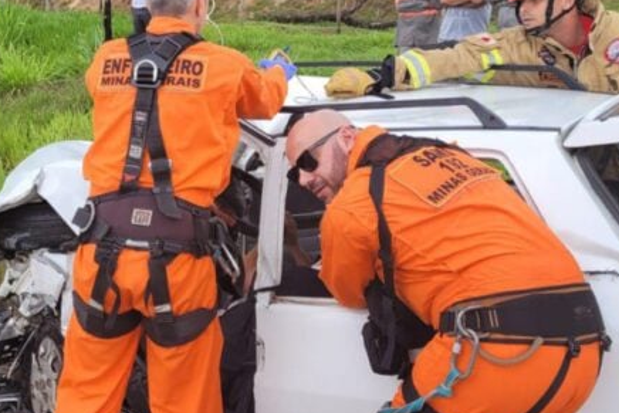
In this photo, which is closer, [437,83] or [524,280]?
[524,280]

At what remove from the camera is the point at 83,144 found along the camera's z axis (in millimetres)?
3889

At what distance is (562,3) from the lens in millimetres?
3812

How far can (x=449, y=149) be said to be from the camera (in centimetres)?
242

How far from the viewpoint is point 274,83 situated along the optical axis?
2.71 metres

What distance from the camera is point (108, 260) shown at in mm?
2539

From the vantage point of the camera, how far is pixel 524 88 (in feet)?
10.8

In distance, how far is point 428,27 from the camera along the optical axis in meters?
9.51

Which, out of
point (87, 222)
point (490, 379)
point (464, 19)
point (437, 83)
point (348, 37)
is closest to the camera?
point (490, 379)

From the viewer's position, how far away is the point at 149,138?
8.35ft

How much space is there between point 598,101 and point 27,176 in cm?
217

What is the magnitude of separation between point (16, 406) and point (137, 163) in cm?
166

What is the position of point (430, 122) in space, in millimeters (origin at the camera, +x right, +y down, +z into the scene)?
(372, -260, 2739)

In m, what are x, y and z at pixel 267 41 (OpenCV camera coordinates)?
(-0.63, -2.48, 13.05)

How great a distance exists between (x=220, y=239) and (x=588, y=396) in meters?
1.10

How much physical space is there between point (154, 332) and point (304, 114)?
2.77 ft

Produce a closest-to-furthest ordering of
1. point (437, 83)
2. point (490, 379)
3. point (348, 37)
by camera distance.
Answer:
point (490, 379)
point (437, 83)
point (348, 37)

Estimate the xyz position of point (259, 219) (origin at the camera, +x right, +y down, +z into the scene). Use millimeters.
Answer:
(-170, 43, 2920)

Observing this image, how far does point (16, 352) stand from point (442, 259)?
7.50 ft

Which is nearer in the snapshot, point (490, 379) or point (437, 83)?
point (490, 379)

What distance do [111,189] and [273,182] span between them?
52 cm

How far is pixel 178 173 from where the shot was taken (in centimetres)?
257

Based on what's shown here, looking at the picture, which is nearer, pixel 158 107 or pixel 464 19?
pixel 158 107
